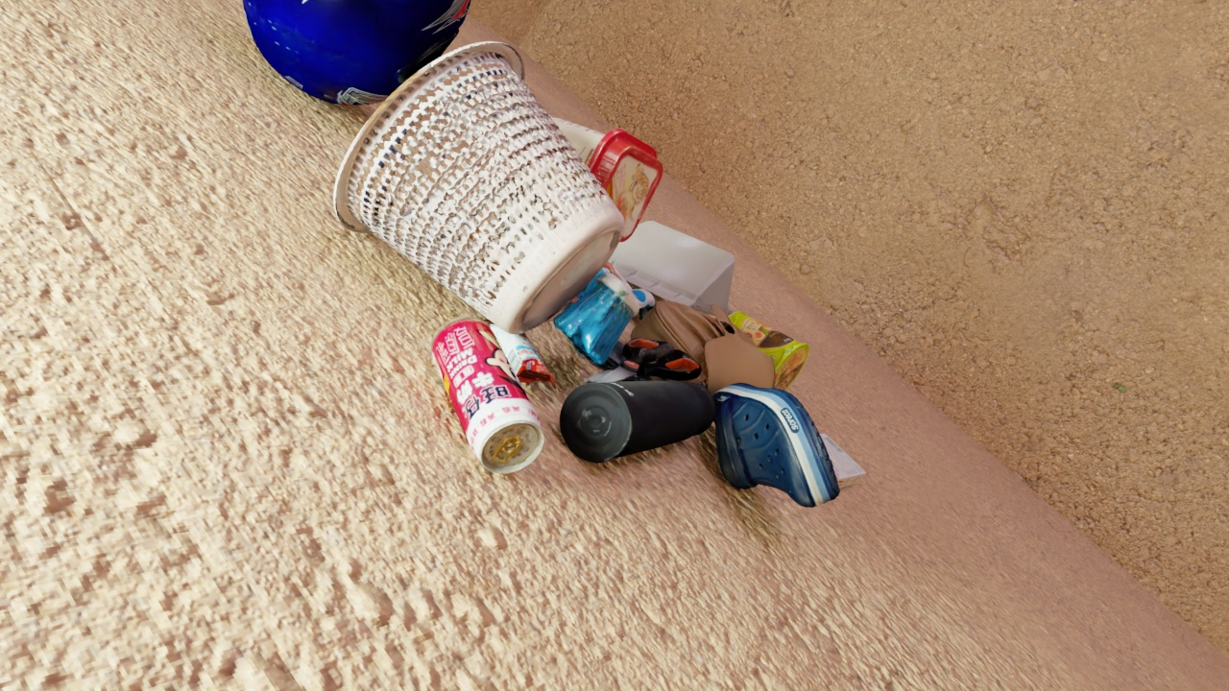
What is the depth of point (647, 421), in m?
0.82
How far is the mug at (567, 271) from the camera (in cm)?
100.2
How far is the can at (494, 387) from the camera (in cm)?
67.3
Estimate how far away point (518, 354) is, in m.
0.81
